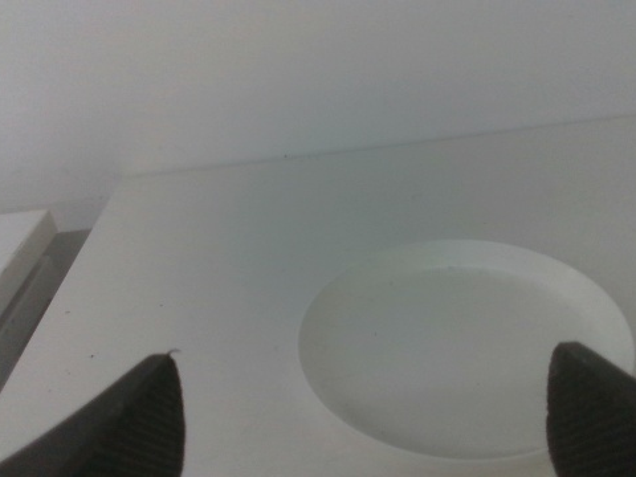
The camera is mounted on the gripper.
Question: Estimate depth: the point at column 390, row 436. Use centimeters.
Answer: About 29.5 centimeters.

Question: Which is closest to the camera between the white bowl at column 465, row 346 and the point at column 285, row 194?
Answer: The white bowl at column 465, row 346.

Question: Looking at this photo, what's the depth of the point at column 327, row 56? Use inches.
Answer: About 22.4 inches.

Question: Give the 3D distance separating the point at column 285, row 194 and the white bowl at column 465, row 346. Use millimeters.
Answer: About 258 millimeters.

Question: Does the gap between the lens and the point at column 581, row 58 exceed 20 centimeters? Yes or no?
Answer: Yes.

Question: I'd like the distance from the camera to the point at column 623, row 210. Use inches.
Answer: About 17.6 inches.

